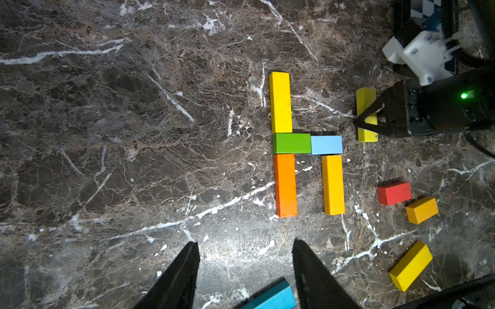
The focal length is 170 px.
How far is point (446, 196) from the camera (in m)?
0.368
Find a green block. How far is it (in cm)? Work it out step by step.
Pixel: (289, 143)
Edges: (272, 143), (311, 143)
Apparent size = 311 - 272 = 39 px
Real size ≈ 6.4 cm
Depth = focal length · real size / apparent size = 170 · 6.4 / 39 = 27.9 cm
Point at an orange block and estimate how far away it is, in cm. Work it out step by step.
Pixel: (286, 198)
Edges: (275, 186), (295, 185)
Apparent size = √((295 - 275)² + (186 - 185)²) = 20 px
Real size ≈ 3.2 cm
Depth = focal length · real size / apparent size = 170 · 3.2 / 20 = 27.2 cm
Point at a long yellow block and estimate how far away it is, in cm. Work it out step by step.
Pixel: (416, 259)
Edges: (394, 284), (427, 246)
Apparent size = √((427 - 394)² + (284 - 246)²) = 50 px
Real size ≈ 9.3 cm
Depth = focal length · real size / apparent size = 170 · 9.3 / 50 = 31.6 cm
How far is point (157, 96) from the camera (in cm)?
24.0
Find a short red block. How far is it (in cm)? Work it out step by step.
Pixel: (394, 193)
Edges: (378, 197), (410, 189)
Apparent size = √((410 - 378)² + (197 - 189)²) = 33 px
Real size ≈ 6.4 cm
Depth = focal length · real size / apparent size = 170 · 6.4 / 33 = 33.0 cm
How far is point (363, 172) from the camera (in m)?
0.319
